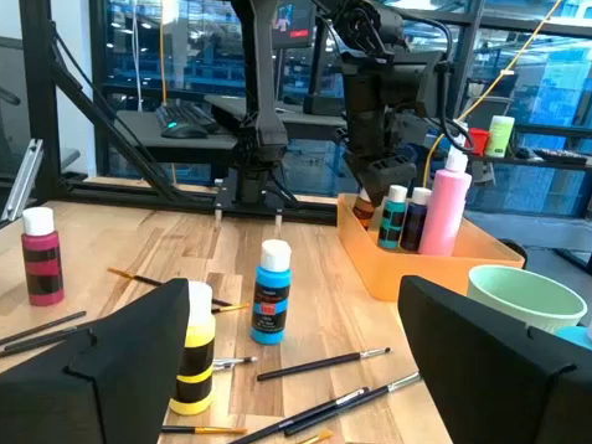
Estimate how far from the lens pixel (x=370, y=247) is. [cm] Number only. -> 50.7
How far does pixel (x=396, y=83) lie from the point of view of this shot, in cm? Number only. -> 49.6
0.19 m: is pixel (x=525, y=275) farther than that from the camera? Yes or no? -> yes
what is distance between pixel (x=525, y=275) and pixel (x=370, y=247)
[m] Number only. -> 0.179
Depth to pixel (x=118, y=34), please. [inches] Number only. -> 118.8
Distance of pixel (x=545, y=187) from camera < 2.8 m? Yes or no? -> no
